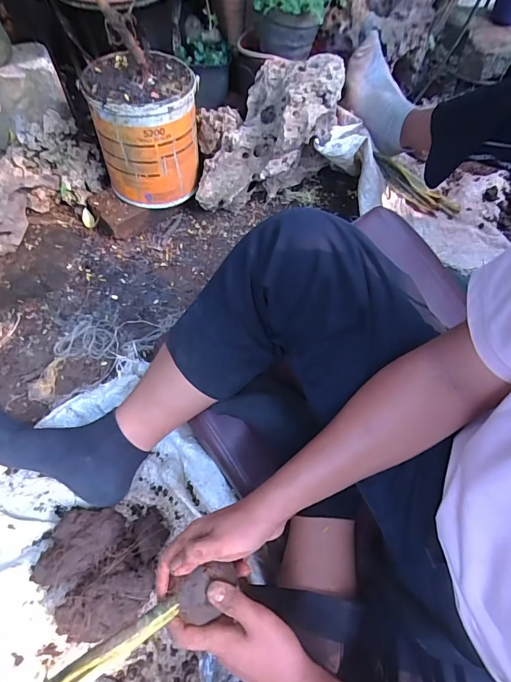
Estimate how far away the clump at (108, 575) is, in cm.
49.5
